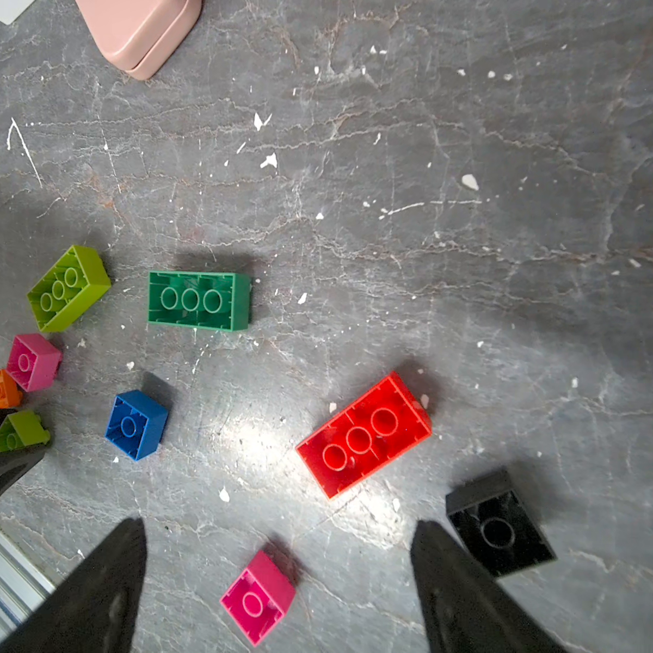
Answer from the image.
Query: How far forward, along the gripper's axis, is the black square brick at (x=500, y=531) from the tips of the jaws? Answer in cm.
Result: Approx. 5.0 cm.
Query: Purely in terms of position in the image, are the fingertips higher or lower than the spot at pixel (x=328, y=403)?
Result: In the image, the fingertips appear lower than the spot at pixel (x=328, y=403).
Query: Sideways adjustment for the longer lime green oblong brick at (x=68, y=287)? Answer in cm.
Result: Just about 16.0 cm left.
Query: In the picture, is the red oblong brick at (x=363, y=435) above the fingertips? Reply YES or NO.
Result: YES.
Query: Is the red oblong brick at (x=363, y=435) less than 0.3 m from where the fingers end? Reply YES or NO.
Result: YES
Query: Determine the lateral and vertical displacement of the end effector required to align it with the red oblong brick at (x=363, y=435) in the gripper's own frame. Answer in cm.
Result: Move the gripper 4.0 cm right and 4.6 cm down.
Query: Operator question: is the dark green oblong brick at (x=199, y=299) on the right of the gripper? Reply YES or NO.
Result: NO
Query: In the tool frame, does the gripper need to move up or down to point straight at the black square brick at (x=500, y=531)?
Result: It's down.
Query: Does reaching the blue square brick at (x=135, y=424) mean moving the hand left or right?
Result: My answer: left.
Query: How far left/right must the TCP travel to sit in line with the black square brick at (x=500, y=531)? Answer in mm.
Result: Should be 99 mm right.
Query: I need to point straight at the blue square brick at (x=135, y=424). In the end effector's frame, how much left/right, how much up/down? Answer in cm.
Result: Go 10.3 cm left and 7.9 cm down.
